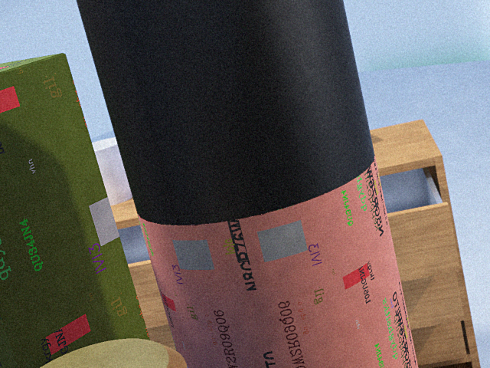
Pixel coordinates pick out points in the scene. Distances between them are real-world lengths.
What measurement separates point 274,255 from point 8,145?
0.140 meters

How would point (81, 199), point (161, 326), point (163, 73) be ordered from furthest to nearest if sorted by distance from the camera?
point (161, 326)
point (81, 199)
point (163, 73)

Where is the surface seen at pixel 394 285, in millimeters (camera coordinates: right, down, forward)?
(53, 36, 296)

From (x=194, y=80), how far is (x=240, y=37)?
1.9 centimetres

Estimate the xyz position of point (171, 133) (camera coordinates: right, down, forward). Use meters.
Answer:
(-0.023, -0.016, 0.259)

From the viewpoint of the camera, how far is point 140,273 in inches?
46.87

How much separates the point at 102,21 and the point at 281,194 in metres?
0.077

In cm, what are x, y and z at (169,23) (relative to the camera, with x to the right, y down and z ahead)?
(-2.2, -4.7, 24.7)

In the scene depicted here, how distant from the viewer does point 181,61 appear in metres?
0.250

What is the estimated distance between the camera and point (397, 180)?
4.565 feet

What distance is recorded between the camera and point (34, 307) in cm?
35.5

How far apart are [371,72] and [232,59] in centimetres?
544.2

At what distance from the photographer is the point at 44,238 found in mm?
358

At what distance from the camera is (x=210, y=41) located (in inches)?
9.73

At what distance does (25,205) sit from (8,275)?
0.030m

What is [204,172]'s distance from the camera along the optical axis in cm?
25.9

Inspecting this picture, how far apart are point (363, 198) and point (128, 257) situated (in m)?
1.229

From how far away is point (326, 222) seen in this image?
26.8 cm

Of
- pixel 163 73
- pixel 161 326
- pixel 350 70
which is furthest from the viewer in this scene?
pixel 161 326

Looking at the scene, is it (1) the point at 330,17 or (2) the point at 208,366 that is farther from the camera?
(2) the point at 208,366

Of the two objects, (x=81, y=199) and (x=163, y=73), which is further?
(x=81, y=199)

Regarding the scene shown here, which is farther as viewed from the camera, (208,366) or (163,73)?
(208,366)

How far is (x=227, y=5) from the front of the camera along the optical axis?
0.803 ft
